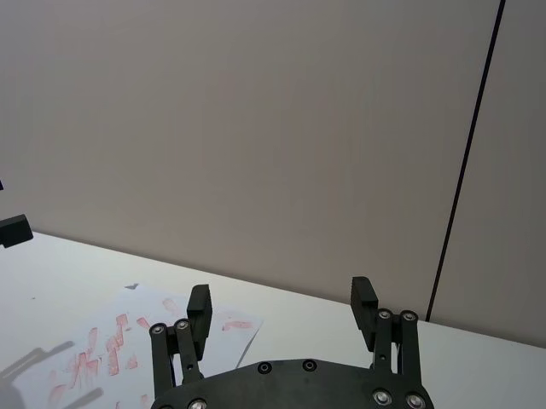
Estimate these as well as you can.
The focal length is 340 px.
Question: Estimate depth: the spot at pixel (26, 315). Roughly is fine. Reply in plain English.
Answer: I'd say 412 mm.

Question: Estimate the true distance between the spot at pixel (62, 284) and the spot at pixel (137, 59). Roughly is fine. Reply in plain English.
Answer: roughly 333 mm

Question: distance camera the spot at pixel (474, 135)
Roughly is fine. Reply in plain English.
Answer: Approximately 380 mm.

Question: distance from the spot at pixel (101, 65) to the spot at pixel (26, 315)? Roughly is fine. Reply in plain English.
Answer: Just about 349 mm.

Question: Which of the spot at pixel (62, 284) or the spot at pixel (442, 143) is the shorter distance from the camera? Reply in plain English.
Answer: The spot at pixel (442, 143) is closest.

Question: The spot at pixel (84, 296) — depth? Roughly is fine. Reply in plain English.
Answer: I'd say 449 mm.

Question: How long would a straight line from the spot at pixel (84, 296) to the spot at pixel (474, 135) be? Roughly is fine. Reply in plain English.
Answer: About 532 mm, straight-line.

